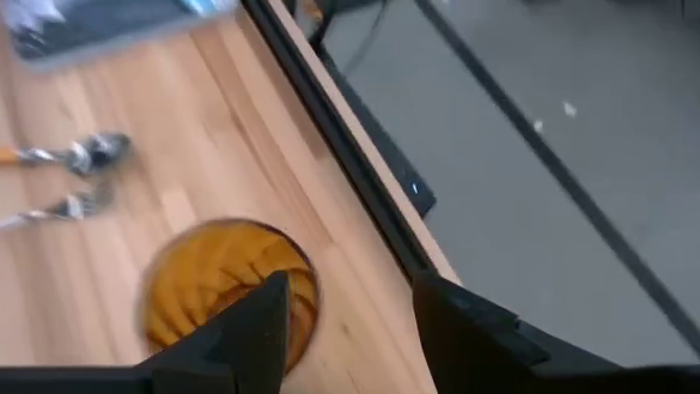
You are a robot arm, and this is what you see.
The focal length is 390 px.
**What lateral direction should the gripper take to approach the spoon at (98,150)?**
left

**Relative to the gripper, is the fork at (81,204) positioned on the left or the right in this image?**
left

